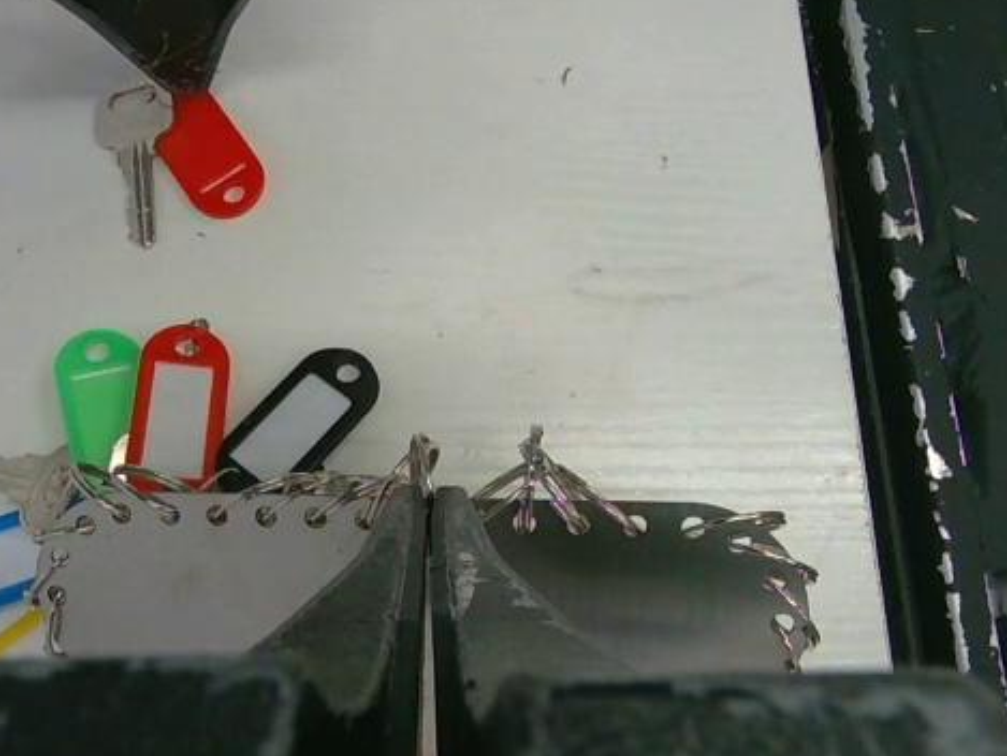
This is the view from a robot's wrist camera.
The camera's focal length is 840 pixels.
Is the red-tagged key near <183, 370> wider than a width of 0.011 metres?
yep
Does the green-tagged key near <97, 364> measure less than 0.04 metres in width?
yep
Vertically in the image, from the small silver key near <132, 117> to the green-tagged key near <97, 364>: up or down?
down
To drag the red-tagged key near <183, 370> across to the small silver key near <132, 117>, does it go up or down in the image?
up
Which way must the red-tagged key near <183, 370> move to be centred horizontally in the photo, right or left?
right
